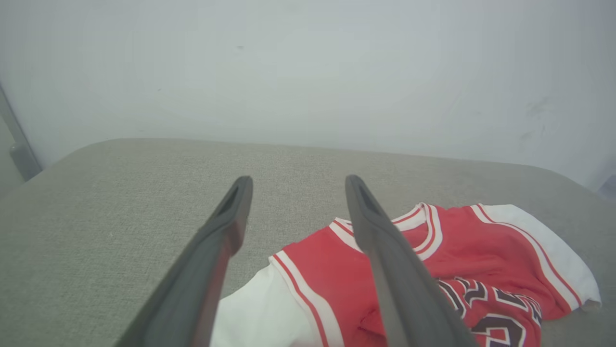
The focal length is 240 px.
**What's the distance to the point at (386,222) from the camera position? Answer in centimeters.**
around 7.7 centimeters

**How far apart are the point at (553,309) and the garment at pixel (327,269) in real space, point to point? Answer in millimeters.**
around 235 millimeters

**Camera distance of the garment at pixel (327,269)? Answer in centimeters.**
around 22.4 centimeters

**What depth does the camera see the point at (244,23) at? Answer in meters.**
around 0.511 meters

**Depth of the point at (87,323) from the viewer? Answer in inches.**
around 7.1 inches

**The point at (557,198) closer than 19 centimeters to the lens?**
no

